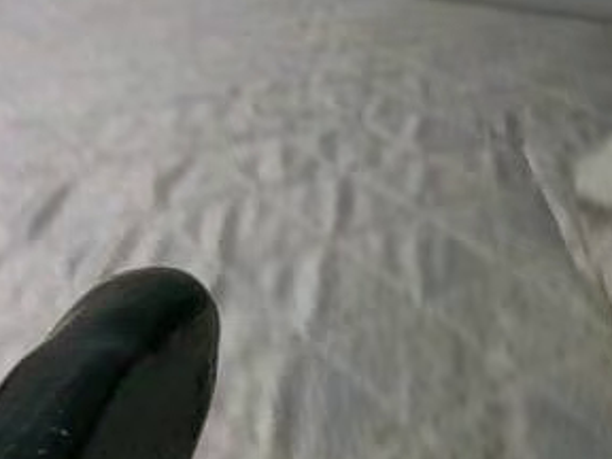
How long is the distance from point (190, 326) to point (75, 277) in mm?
519

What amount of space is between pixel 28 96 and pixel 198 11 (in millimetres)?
343

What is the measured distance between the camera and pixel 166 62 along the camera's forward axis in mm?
973

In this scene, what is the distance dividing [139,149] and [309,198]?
0.161 meters

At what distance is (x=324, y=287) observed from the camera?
606 millimetres

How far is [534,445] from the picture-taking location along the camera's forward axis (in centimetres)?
48.0

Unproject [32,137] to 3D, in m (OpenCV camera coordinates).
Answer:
(-0.229, -0.077, 0.781)

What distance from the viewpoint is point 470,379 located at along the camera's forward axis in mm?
527

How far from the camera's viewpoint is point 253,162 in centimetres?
77.3

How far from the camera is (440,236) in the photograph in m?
0.681

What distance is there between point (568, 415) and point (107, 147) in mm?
461

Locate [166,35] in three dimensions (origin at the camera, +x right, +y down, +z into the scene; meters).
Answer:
(-0.158, -0.226, 1.054)

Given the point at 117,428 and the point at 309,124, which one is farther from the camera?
the point at 309,124

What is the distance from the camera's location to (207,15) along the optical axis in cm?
113.8

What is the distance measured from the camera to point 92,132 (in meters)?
0.799

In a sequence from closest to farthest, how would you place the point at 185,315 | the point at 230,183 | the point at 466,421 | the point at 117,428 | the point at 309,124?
the point at 117,428 < the point at 185,315 < the point at 466,421 < the point at 230,183 < the point at 309,124

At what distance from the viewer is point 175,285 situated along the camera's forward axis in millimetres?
99

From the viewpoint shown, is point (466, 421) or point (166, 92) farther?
point (166, 92)

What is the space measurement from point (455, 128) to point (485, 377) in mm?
401

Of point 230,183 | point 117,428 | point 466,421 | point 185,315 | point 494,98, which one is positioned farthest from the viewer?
point 494,98

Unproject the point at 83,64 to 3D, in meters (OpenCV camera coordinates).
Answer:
(-0.225, -0.169, 0.945)

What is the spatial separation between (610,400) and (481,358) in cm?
8.7

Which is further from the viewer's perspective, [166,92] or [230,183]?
[166,92]
